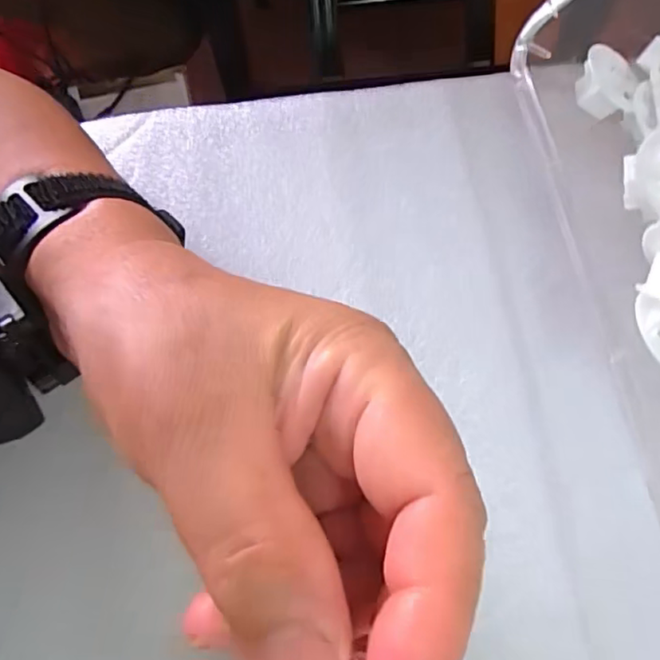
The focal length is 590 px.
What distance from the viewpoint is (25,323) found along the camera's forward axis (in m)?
0.201

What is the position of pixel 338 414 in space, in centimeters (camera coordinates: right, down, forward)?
(0.2, 1.7, 12.9)

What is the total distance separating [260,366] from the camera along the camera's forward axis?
13.3 cm

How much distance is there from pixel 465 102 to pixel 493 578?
0.751 ft

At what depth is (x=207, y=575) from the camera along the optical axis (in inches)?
4.52

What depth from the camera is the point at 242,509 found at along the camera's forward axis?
118 mm

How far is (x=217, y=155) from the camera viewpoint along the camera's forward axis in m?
0.301

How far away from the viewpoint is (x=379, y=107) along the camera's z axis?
311 millimetres

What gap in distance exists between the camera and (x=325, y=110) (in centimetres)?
30.7

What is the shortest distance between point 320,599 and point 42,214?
5.78 inches

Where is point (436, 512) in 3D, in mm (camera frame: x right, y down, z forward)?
(19, 32, 114)

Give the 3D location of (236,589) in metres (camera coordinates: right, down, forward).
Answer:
(-0.017, 0.045, 0.114)

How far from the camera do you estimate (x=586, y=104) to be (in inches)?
9.64

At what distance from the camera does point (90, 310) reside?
154 mm
